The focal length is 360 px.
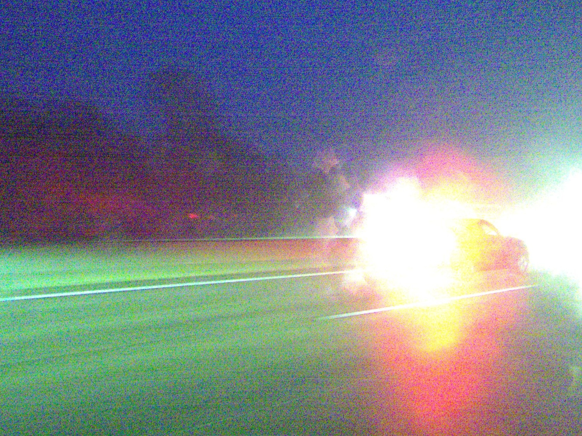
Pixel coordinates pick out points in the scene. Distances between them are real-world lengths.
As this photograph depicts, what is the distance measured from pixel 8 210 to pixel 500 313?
3822 cm

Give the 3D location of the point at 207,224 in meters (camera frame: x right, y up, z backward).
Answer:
(-9.91, -0.80, -42.53)

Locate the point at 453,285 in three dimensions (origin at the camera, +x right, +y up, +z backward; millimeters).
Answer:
(3794, -1532, -8594)

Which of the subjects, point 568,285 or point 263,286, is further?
point 568,285

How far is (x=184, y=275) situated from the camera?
954cm

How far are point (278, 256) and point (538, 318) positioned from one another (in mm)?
7095

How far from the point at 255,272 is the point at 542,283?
7342mm

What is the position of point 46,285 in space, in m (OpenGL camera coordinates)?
(-5.47, -1.45, -7.86)

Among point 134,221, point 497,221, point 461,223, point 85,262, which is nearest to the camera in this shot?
point 85,262

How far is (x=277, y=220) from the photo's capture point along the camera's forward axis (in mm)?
45753

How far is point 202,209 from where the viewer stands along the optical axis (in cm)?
3997

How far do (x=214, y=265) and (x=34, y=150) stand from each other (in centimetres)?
3243

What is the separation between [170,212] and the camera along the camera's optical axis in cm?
3900

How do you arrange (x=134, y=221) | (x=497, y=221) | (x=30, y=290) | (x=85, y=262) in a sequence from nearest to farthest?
(x=30, y=290) < (x=85, y=262) < (x=134, y=221) < (x=497, y=221)

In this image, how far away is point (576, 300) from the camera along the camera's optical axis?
24.3ft

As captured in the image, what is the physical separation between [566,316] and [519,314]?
69cm

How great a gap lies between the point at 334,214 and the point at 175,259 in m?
42.9

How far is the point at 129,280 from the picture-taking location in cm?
883

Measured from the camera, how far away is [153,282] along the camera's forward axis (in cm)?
817

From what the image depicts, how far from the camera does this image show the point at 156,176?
128ft

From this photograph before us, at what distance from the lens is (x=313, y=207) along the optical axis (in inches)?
1926

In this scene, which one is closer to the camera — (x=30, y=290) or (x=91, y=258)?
(x=30, y=290)
